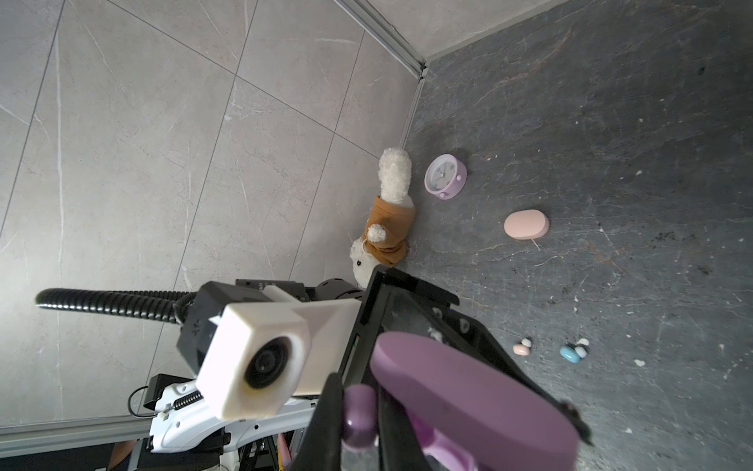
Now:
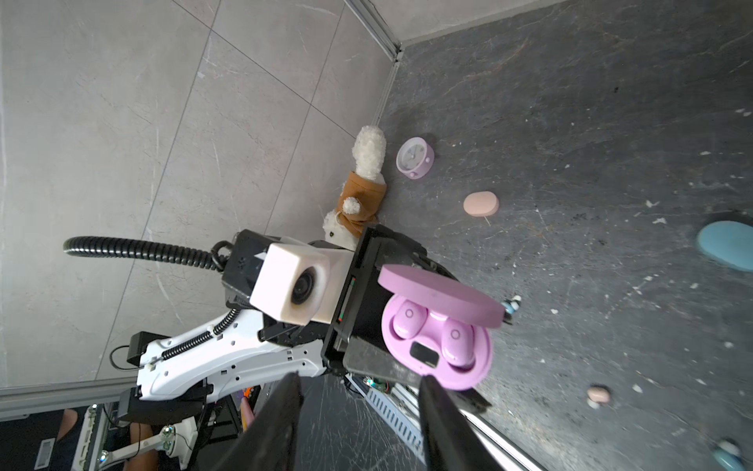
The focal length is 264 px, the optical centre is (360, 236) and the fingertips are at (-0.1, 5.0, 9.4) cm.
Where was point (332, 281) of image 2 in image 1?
[318, 349]
